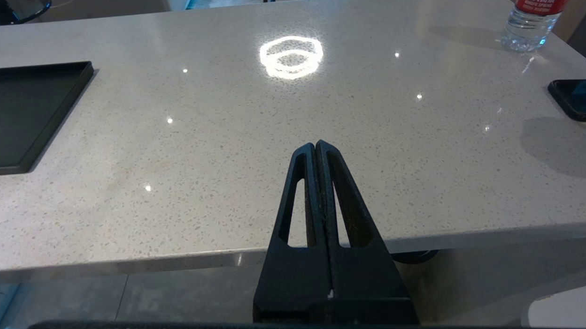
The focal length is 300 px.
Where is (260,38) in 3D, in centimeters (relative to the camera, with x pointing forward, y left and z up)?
(56.5, 6.2, 23.7)

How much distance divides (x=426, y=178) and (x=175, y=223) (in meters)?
0.279

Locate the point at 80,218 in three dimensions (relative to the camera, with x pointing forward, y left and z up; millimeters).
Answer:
(326, 234, -60)

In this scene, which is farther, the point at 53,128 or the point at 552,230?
the point at 53,128

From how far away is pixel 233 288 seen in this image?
1057 mm

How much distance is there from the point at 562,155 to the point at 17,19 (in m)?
2.003

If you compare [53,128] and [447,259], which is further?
[447,259]

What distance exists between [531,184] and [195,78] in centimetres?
48.2

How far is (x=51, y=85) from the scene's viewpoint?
493mm

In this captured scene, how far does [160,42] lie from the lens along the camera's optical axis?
579 millimetres

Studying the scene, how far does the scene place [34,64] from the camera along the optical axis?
549 millimetres

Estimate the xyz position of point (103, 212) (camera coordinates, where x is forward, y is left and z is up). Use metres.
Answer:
(0.330, 0.212, -0.054)

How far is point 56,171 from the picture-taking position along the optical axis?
0.374 meters

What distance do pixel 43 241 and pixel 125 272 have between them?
95mm

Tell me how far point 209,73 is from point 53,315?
1108mm

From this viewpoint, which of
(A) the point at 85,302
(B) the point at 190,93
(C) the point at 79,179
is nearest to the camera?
(C) the point at 79,179

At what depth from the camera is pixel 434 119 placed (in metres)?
0.397

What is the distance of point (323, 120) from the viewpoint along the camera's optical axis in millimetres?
409

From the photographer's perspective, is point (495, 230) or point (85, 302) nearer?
point (495, 230)

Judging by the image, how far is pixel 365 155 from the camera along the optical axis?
0.364 m

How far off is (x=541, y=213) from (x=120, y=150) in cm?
49.3

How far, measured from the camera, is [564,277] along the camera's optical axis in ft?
1.649

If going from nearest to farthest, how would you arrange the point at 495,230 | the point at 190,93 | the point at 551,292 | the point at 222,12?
the point at 495,230 < the point at 190,93 < the point at 551,292 < the point at 222,12
